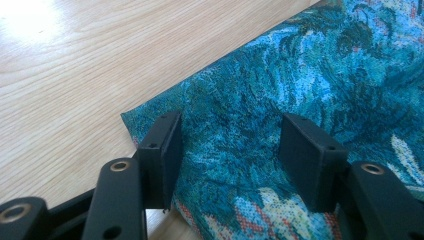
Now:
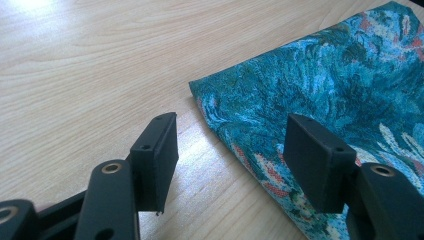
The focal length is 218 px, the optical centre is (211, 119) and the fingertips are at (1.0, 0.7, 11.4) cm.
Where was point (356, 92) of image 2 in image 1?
[363, 95]
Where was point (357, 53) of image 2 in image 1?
[359, 37]
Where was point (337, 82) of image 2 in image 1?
[334, 83]
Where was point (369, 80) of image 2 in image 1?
[380, 76]
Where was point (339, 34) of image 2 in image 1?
[329, 14]
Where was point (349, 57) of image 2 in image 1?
[348, 45]
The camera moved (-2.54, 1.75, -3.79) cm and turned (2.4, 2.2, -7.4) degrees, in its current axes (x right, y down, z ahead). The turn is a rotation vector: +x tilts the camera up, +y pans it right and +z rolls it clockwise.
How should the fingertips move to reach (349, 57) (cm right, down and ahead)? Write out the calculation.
Same point in image 1: (348, 45)
Lens distortion: too large to triangulate
Estimated depth ≈ 15.7 cm
Right of the camera ≈ 10.1 cm
Down from the camera ≈ -4.6 cm
From the fingertips = (right, down, depth) − fingertips = (10.1, -4.6, 15.7) − (1.0, 0.7, 11.4) = (9.1, -5.3, 4.3) cm
Is that point where the fingertips would close? no
